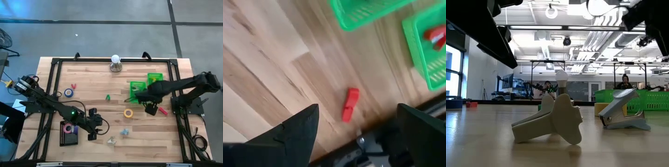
From this vantage point, how far off is point column 379, row 133?
(A) 28 cm
(B) 7 cm
(C) 12 cm
(D) 18 cm
Answer: (A) 28 cm
Find the depth of the stapler at column 350, row 104.
(A) 89 cm
(B) 27 cm
(C) 49 cm
(D) 160 cm
Answer: (B) 27 cm
How much distance lies between point column 435, row 76 and the stapler at column 350, row 104, point to point?
(A) 21 cm
(B) 15 cm
Answer: (B) 15 cm
What's the range from the camera to point column 223, row 23?
(A) 20 cm
(B) 14 cm
Answer: (A) 20 cm
Checking: how far is point column 357, row 45 from my camera right now?
(A) 96 cm
(B) 48 cm
(C) 24 cm
Answer: (C) 24 cm
For this image, determine the depth of point column 375, row 56.
(A) 101 cm
(B) 25 cm
(C) 50 cm
Answer: (B) 25 cm
